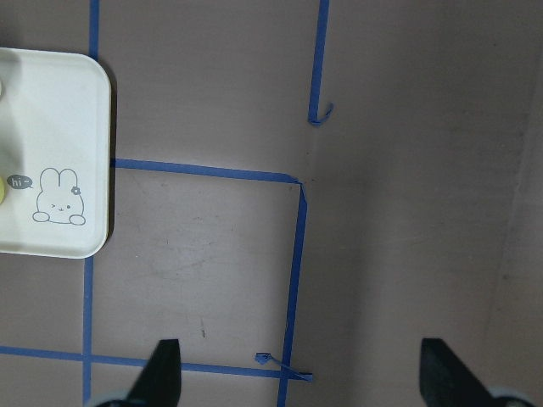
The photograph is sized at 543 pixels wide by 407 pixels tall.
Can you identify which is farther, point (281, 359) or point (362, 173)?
point (281, 359)

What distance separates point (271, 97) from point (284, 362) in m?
0.314

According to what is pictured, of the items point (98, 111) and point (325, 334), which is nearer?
point (98, 111)

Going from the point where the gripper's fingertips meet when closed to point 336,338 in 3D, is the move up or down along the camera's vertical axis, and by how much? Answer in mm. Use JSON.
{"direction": "down", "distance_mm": 104}

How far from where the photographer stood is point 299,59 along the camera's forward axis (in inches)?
16.62

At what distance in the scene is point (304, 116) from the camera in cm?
43.2

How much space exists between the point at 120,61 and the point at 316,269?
1.040ft

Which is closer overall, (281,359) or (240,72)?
(240,72)

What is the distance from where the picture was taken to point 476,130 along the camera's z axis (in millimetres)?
435

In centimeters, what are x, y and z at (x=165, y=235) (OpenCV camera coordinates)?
(-12.4, 3.5, 45.3)

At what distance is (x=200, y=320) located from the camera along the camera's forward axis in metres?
0.470

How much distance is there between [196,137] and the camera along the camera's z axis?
436 millimetres

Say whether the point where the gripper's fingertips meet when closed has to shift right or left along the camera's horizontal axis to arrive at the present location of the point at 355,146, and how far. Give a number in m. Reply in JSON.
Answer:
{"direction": "right", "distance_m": 0.078}

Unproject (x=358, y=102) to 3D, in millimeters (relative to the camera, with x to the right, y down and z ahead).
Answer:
(93, -113, 430)

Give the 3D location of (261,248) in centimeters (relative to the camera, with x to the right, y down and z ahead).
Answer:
(-1.4, 5.0, 45.6)

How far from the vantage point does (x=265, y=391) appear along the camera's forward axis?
48.5 cm

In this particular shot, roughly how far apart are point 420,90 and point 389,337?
0.951 ft

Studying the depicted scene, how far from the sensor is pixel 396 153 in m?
0.439

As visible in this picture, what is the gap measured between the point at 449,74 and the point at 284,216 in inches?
9.32

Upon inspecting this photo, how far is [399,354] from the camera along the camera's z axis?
1.570 ft

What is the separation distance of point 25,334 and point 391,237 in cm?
45.2

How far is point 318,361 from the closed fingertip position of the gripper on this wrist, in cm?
34.8

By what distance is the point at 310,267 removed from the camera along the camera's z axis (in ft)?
1.509

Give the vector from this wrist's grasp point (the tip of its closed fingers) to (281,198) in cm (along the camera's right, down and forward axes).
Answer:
(-0.4, -6.5, 28.7)

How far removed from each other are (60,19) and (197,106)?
168 millimetres
